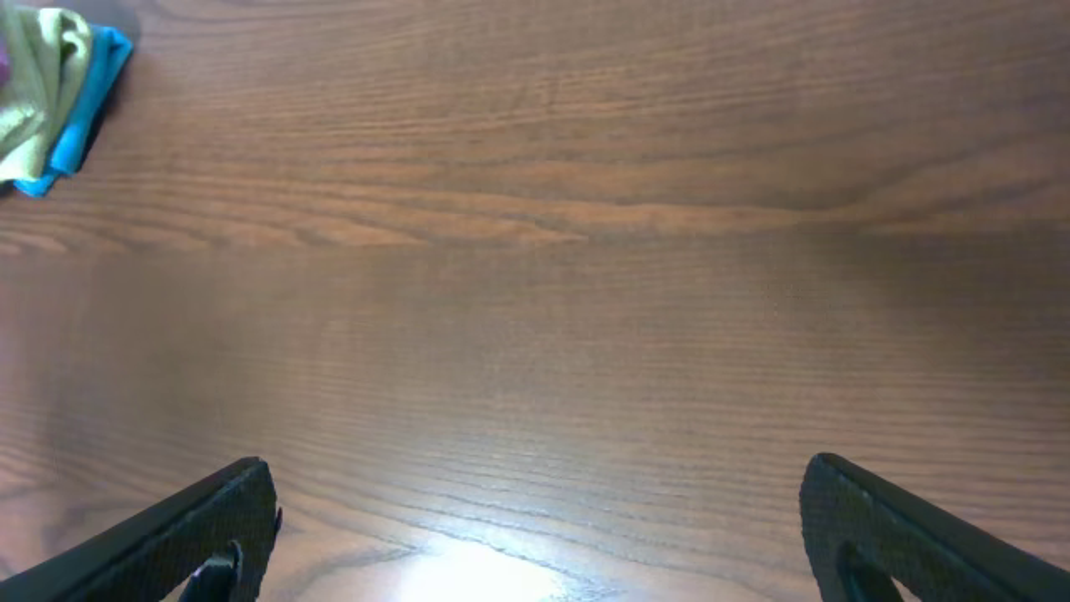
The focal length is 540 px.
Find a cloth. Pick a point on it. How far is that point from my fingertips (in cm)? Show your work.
Where the fingertips would meet: pixel (528, 498), depth: about 9.5 cm
Cloth: pixel (112, 49), depth: about 48.4 cm
Forward = object depth - fingertip depth = 48.4 - 9.5 = 38.9 cm
Right of the fingertips: about -37.6 cm
Down from the fingertips: about -26.0 cm
Distance = sqrt(forward^2 + right^2 + down^2) = sqrt(38.9^2 + (-37.6)^2 + (-26.0)^2) = 60.0 cm
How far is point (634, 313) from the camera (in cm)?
29.4
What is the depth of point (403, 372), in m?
0.330
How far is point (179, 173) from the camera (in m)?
0.435
